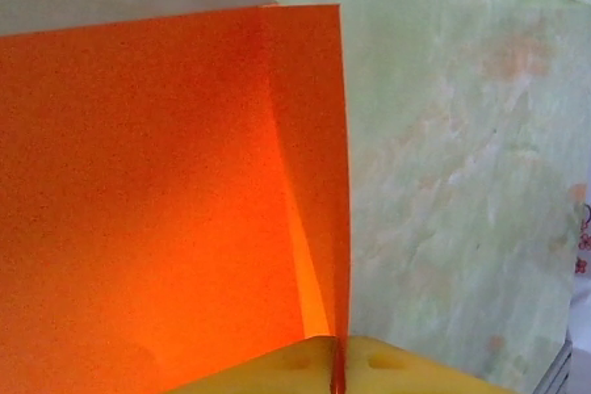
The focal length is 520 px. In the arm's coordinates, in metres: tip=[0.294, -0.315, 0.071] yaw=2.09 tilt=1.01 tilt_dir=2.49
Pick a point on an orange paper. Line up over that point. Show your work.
Orange paper: pixel (130, 187)
Spot straight below the gripper: (151, 264)
Error right in the image ~ -0.004 m
Error up in the image ~ 0.021 m
Image right, in the arm's axes = (cos(yaw), sin(yaw)) = (cos(2.09), sin(2.09)) = (-0.496, 0.868)
Image up, in the arm's axes = (-sin(yaw), cos(yaw)) = (-0.868, -0.496)
Move = error right * image right + error up * image up = -0.004 * (-0.496, 0.868) + 0.021 * (-0.868, -0.496) = (-0.016, -0.014) m
New position = tip + move = (0.294, -0.315) + (-0.016, -0.014) = (0.278, -0.329) m
Distance to move = sqrt((-0.016)**2 + (-0.014)**2) = 0.021 m
Lined up to begin with (within 0.02 m)? 0.021 >= 0.02, so no
